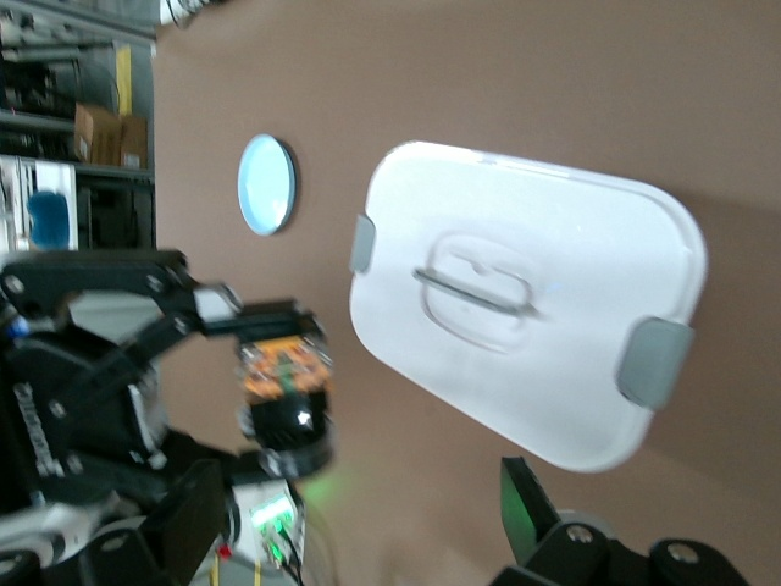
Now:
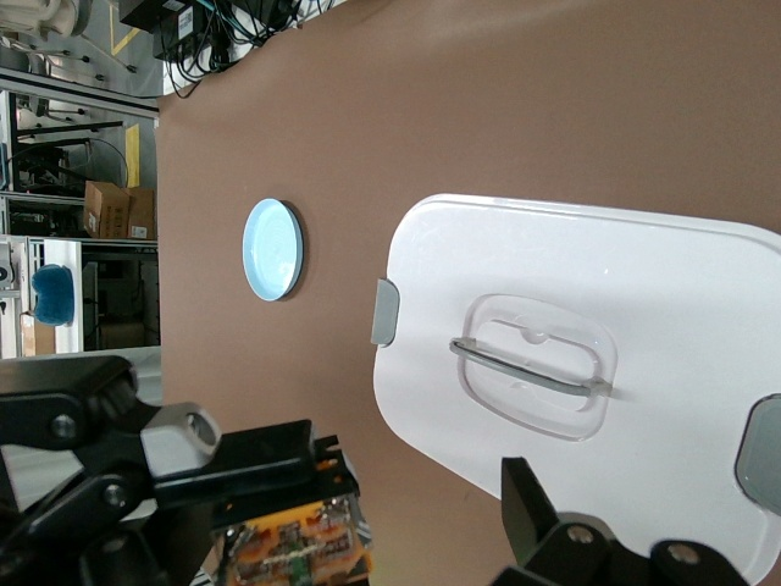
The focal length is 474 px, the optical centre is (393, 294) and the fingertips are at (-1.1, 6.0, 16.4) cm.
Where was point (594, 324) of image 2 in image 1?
[529, 260]
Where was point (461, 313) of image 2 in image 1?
[426, 247]
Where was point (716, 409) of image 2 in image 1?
[609, 328]
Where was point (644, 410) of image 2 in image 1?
[558, 329]
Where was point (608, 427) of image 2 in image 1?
[530, 343]
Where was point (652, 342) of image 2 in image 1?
[569, 275]
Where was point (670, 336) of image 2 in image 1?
[583, 271]
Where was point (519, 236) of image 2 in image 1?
[477, 184]
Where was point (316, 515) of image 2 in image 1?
[298, 347]
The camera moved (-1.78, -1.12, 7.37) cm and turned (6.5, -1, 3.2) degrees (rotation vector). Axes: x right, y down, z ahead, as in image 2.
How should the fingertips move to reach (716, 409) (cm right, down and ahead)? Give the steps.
Match in image 1: (609, 328)
Lens distortion: small
Without the rotation = (609, 328) rotated by (-6.5, 1, -3.2) degrees = (625, 371)
Shift in x = 625 - 716 = -91 px
Pixels from centre = 625 - 393 = 232 px
Depth = (focal length * move right - pixels from centre * move ahead) / shift = (474 * (-1.78) - 232 * 7.37) / (-91) = (-843.72 - 1709.84) / (-91) = -2553.56 / (-91) = 28.1 cm
Right of the camera: about 19.5 cm
Down from the camera: about 6.9 cm
Offset = (right, down, depth) - fingertips = (19.5, 6.9, 28.1) - (-1.1, 6.0, 16.4) = (20.6, 0.9, 11.7) cm
Between the fingers? no
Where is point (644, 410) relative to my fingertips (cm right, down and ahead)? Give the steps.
Match in image 1: (558, 329)
Lens distortion: small
Without the rotation = (558, 329) rotated by (-6.5, 1, -3.2) degrees = (573, 374)
Shift in x = 573 - 644 = -71 px
Pixels from centre = 573 - 393 = 180 px
Depth = (focal length * move right - pixels from centre * move ahead) / shift = (474 * (-1.78) - 180 * 7.37) / (-71) = (-843.72 - 1326.6) / (-71) = -2170.32 / (-71) = 30.6 cm
Right of the camera: about 16.4 cm
Down from the camera: about 7.6 cm
Offset = (right, down, depth) - fingertips = (16.4, 7.6, 30.6) - (-1.1, 6.0, 16.4) = (17.5, 1.6, 14.2) cm
Between the fingers? no
